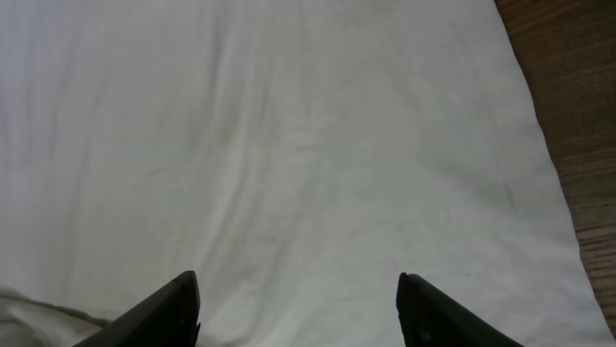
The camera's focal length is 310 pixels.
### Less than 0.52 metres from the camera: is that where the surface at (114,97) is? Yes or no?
Yes.

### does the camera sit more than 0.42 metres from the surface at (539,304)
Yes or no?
No.

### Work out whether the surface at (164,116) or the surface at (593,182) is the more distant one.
My answer is the surface at (164,116).

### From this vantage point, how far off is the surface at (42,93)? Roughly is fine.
It's 0.24 metres away.

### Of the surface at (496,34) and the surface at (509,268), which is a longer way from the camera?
I'd go with the surface at (509,268).

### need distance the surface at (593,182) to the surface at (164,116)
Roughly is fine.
Close to 0.27 metres.

